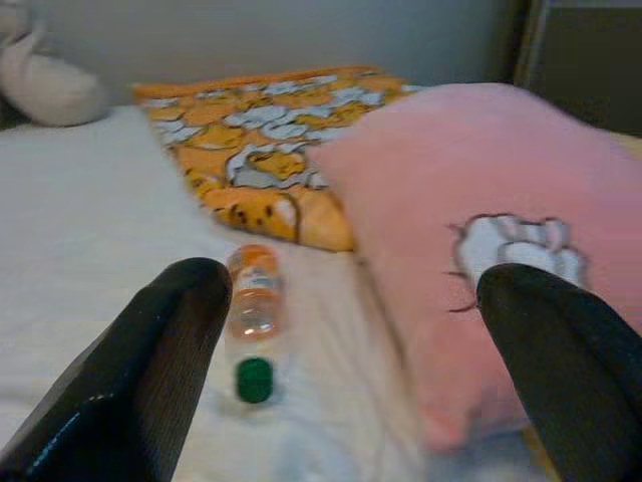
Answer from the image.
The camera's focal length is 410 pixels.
estimated width of the green cap at <254, 382> = 2.7 centimeters
